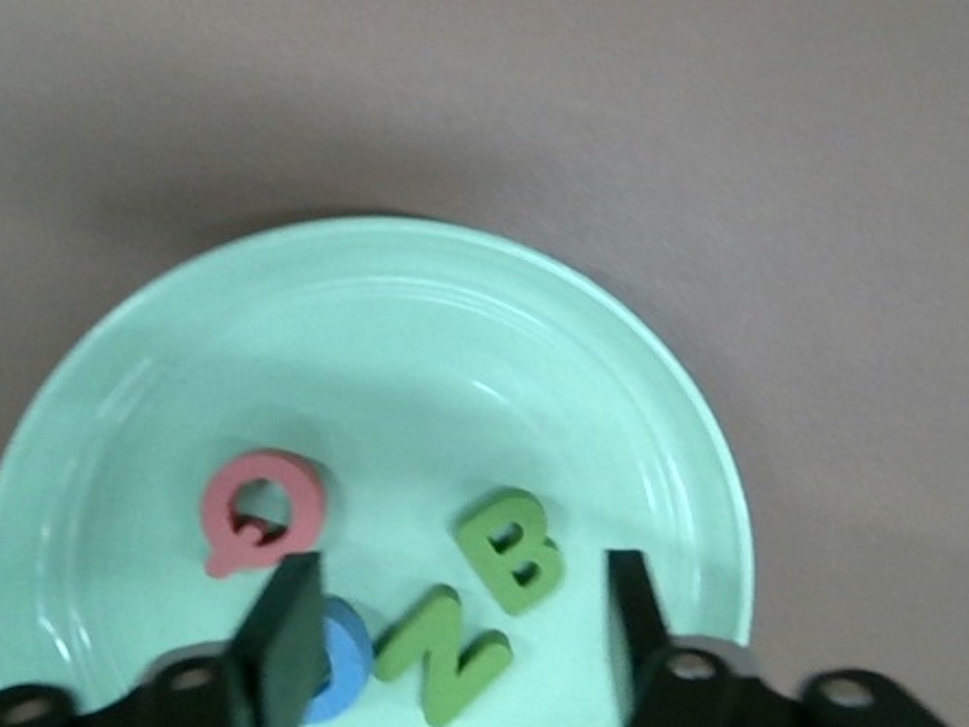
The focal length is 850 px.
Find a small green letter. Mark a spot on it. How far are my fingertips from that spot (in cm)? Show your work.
Where the fingertips would meet: pixel (462, 590), depth ≈ 16.4 cm
Small green letter: pixel (505, 542), depth ≈ 23.5 cm
Ahead = object depth - fingertip depth = 23.5 - 16.4 = 7.1 cm
Right of the fingertips ≈ 0.7 cm
Down from the fingertips ≈ 1.3 cm
Total distance = √(ahead² + right² + down²) = √(7.1² + 0.7² + 1.3²) = 7.3 cm
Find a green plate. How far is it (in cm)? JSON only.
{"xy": [433, 361], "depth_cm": 22.8}
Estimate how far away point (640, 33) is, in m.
0.235
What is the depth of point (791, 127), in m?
0.241
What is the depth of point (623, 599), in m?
0.136
